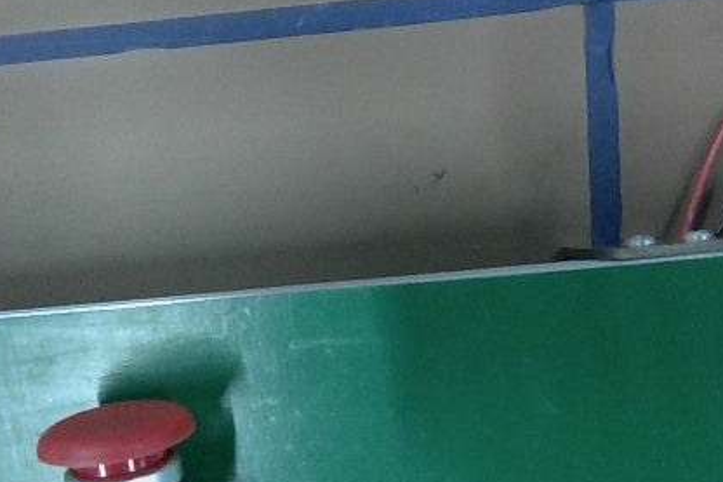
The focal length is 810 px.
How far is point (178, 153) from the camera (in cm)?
28.8
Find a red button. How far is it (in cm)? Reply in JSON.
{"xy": [113, 442], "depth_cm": 20.0}
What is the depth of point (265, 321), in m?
0.22
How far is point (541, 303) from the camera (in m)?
0.21
